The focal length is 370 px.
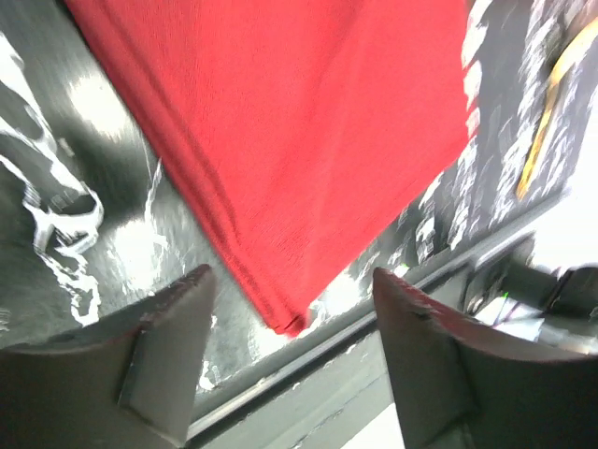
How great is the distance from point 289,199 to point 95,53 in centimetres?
12.0

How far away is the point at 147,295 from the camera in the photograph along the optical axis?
0.615 ft

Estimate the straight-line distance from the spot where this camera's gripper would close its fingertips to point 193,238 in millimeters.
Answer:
73

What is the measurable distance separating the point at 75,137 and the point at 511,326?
1.753ft

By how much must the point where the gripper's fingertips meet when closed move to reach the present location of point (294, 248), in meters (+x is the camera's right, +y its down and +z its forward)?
(-0.002, -0.006, 0.087)

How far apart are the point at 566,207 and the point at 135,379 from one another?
29.55 inches

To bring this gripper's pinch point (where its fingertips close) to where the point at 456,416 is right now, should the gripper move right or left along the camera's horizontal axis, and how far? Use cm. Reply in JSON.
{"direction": "right", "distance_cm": 3.4}

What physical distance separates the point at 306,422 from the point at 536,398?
297 mm

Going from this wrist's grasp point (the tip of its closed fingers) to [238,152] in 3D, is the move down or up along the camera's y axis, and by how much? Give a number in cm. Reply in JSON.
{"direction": "up", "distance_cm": 5.9}

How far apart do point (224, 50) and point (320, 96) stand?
2.54 inches

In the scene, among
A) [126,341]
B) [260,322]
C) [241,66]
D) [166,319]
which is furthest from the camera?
[260,322]

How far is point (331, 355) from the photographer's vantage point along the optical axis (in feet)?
1.018

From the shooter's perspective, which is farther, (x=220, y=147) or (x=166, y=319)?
(x=220, y=147)

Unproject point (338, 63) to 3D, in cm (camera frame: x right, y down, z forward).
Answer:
(2.3, -9.8, 21.5)

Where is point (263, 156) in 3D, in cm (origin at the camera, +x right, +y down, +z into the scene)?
(-2.0, -3.9, 20.1)

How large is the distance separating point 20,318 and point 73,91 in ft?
0.322

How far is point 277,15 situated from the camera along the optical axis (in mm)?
181

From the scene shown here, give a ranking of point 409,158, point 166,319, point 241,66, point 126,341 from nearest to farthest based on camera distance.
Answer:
point 126,341, point 166,319, point 241,66, point 409,158

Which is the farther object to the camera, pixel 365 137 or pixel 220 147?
pixel 365 137

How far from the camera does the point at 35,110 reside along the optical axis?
5.37 inches

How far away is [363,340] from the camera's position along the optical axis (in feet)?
1.090

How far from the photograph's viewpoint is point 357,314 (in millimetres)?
323

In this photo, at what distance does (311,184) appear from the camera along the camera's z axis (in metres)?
0.230

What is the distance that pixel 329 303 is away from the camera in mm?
286

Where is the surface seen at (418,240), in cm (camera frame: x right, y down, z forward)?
(11.1, 1.2, 34.4)

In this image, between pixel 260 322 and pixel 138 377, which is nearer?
pixel 138 377

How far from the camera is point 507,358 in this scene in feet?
0.200
